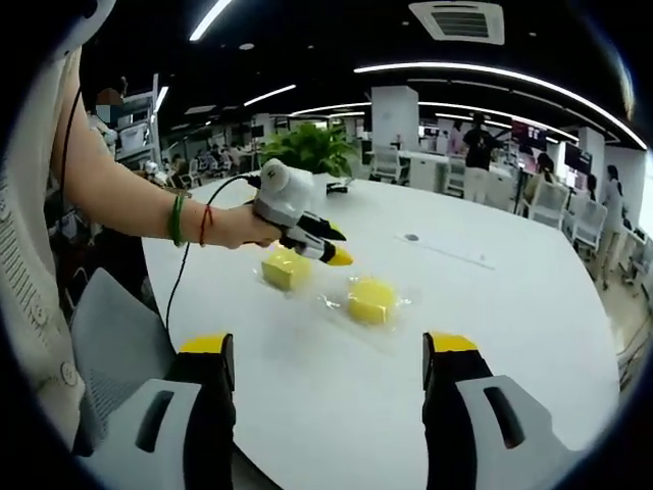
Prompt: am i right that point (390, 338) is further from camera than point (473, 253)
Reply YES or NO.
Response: NO

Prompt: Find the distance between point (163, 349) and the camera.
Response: 0.253 m

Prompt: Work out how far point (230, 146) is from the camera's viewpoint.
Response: 5.015 m

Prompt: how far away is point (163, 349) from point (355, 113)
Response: 6.187 m

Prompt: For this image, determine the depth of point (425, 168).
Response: 2.813 m

